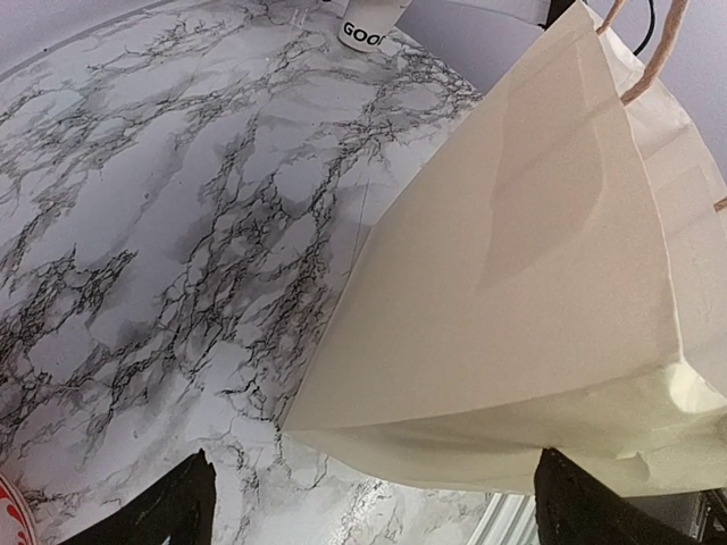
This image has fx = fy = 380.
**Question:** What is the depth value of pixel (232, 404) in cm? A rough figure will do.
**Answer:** 26 cm

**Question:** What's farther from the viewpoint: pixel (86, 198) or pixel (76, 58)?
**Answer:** pixel (76, 58)

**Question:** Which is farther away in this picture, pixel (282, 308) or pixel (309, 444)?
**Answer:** pixel (282, 308)

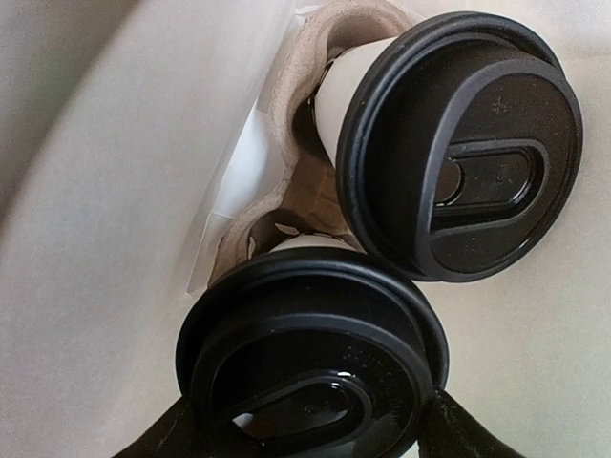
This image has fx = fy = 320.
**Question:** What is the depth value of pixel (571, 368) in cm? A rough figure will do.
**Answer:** 21 cm

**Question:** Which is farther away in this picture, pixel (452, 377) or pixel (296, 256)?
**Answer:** pixel (452, 377)

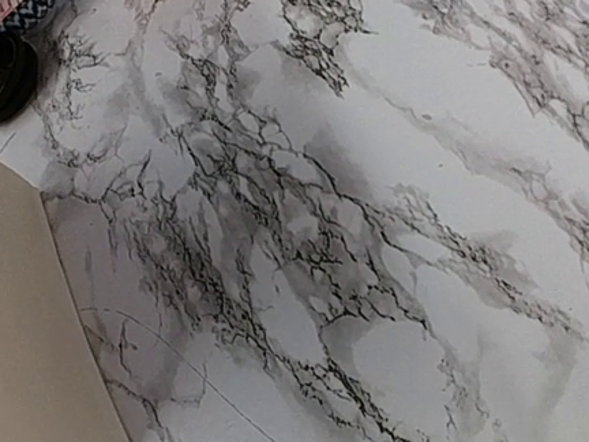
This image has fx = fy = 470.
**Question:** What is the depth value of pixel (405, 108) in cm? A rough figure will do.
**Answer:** 27 cm

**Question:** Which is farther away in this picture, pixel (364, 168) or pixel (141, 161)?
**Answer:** pixel (141, 161)

